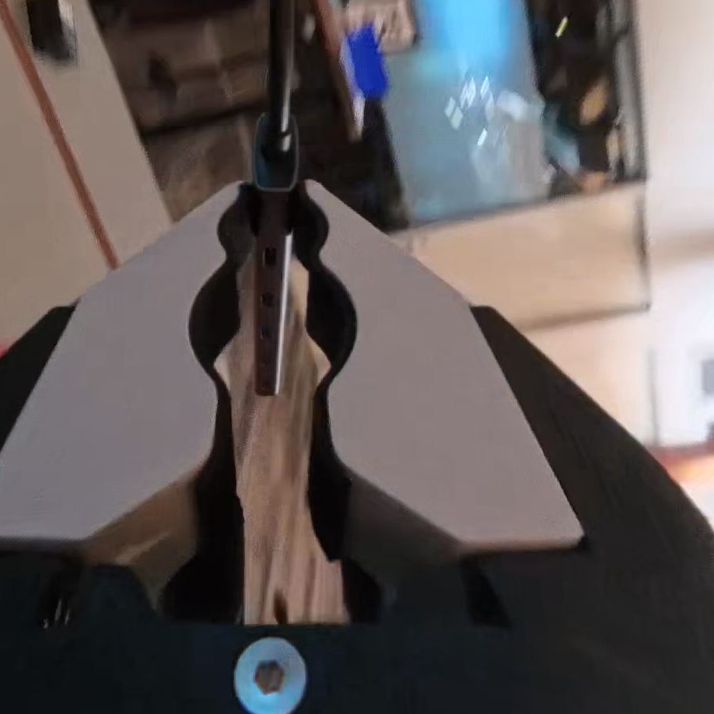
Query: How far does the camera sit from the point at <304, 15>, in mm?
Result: about 1542 mm
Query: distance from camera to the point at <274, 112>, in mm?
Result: about 112 mm
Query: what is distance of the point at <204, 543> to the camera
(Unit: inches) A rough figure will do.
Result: about 3 in
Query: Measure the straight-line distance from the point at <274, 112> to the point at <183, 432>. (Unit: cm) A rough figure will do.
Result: about 7 cm
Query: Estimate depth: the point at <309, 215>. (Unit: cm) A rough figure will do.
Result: about 12 cm
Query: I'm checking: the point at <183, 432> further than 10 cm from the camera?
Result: no
